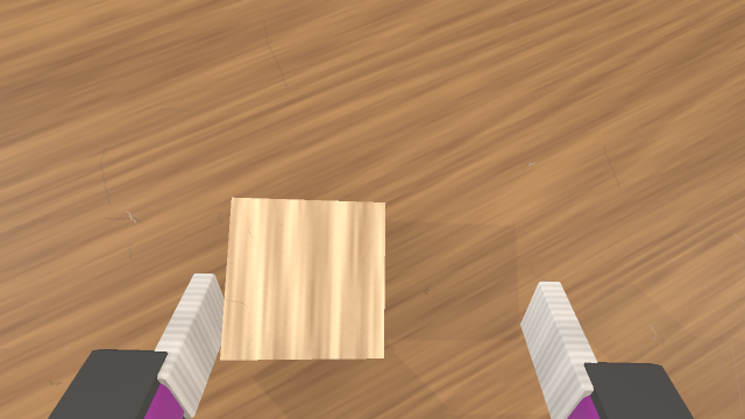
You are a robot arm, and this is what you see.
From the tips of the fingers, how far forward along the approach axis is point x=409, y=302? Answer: 13 mm
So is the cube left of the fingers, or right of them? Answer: Left
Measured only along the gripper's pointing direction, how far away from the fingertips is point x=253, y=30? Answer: 78 mm
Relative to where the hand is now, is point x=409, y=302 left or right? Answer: Right
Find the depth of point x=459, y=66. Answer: 142 mm
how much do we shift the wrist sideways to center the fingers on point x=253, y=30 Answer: Left 46 mm
